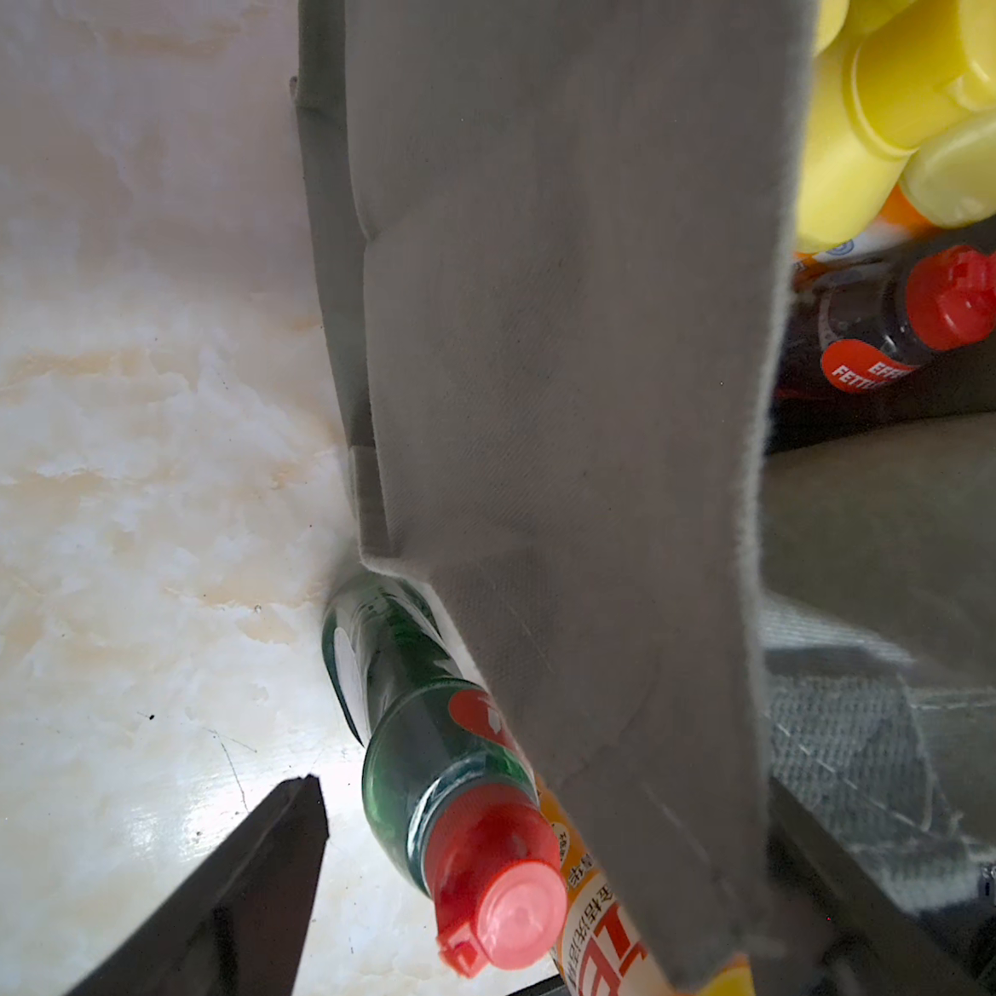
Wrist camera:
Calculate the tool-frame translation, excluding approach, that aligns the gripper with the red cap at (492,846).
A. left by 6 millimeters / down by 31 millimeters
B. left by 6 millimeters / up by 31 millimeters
A
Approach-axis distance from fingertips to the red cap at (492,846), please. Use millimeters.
15 millimeters
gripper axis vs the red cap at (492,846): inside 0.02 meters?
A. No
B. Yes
A
